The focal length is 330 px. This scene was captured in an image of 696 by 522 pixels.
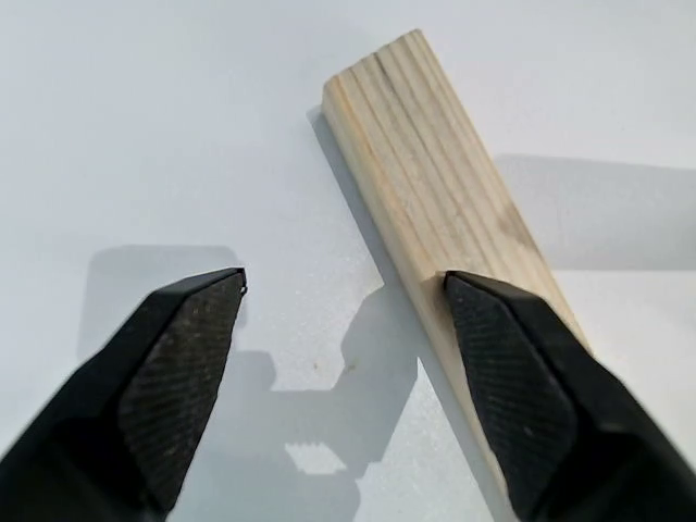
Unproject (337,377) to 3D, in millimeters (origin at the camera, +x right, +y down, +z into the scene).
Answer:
(-3, 38, 116)

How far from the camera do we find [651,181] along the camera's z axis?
14.1 cm

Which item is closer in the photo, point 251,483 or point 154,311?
point 154,311

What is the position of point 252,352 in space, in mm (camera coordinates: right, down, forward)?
(-33, 29, 116)

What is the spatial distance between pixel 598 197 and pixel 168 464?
17.1 centimetres

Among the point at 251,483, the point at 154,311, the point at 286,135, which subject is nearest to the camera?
the point at 154,311

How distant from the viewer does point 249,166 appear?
13.0cm

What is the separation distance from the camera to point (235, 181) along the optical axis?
0.424 feet

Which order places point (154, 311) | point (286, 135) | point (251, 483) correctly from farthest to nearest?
point (286, 135) → point (251, 483) → point (154, 311)

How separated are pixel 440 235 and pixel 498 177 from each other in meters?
0.03

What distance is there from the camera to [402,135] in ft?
0.38

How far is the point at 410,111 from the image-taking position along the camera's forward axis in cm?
11.9

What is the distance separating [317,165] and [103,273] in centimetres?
8.8

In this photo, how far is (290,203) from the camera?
0.13m

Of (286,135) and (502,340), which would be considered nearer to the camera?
(502,340)

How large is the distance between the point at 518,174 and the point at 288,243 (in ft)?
0.32

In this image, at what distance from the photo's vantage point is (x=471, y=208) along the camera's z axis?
0.373 feet

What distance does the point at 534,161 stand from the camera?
5.45 inches

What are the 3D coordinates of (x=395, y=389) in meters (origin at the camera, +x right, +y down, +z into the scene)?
(0.018, 0.043, 0.117)

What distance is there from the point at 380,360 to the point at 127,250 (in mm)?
101

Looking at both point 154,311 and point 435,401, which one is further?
point 435,401

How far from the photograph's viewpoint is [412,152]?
116mm

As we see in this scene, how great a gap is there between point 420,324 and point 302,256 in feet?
0.17
